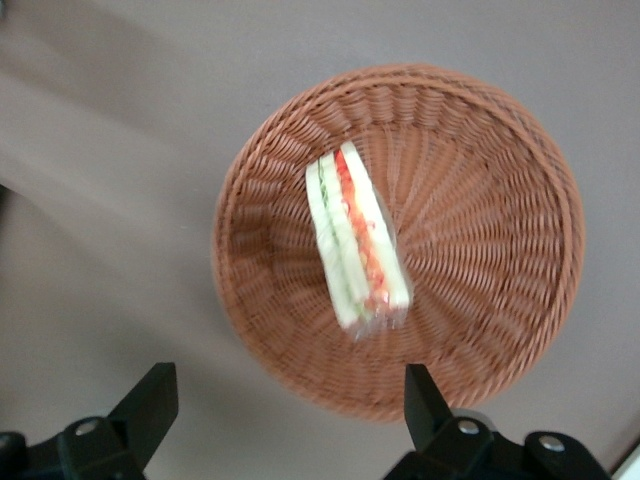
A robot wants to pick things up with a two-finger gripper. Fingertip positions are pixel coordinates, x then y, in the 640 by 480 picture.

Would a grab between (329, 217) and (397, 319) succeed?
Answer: No

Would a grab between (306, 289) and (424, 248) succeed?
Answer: Yes

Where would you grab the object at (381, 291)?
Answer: [[305, 286], [417, 236]]

